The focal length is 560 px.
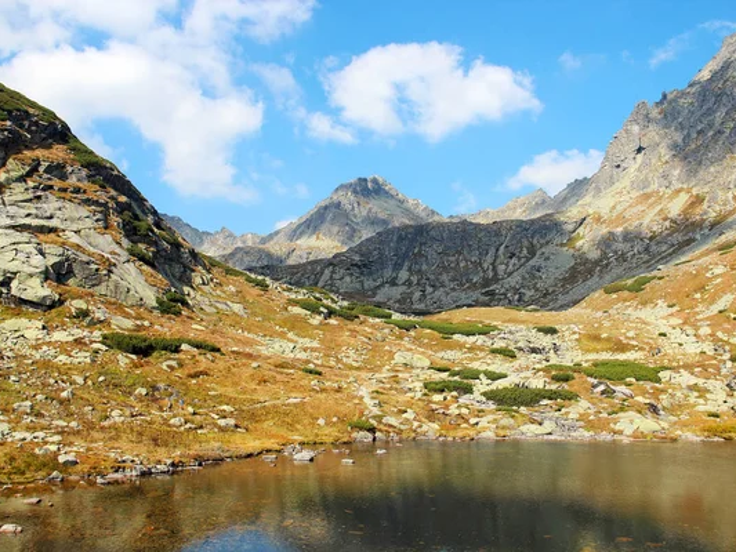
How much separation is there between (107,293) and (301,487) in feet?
114

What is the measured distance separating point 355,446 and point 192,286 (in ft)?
142

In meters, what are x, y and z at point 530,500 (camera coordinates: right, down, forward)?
(7.23, 9.96, 24.90)

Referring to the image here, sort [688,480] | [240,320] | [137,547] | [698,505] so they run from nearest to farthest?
[137,547], [698,505], [688,480], [240,320]

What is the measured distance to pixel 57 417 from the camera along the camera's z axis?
98.1 feet

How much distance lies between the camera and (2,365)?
110ft

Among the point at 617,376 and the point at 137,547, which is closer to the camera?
the point at 137,547

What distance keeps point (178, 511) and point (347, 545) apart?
7.35m

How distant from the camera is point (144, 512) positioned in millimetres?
21816

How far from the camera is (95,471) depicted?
1029 inches

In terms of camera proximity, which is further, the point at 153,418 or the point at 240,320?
the point at 240,320

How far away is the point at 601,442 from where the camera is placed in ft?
129

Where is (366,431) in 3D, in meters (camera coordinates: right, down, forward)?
(-0.08, 10.82, 39.22)

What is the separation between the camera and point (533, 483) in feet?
90.8

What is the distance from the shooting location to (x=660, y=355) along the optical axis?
6381cm

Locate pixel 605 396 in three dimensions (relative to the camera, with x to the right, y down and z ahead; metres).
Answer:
(20.63, 10.50, 48.67)

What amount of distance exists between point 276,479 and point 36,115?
2706 inches

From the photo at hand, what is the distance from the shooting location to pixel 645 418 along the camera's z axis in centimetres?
4329

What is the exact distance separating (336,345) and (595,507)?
44.4 meters

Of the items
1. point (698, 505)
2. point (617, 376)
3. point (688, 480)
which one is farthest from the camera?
point (617, 376)

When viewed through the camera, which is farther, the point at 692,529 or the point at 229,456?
the point at 229,456

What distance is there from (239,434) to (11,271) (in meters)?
25.6

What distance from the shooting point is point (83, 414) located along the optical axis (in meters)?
31.1
